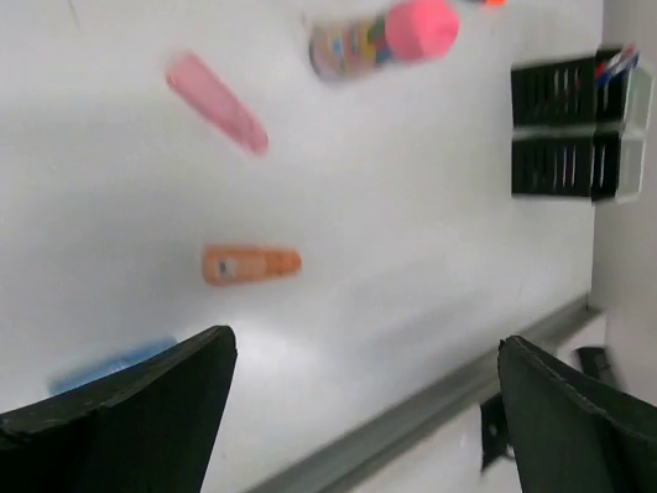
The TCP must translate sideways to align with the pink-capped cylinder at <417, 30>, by 2.6 cm to the right.
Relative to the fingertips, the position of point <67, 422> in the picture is lower.
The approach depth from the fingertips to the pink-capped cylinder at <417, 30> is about 25.0 cm.
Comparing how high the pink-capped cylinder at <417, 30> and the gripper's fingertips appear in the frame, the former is higher.
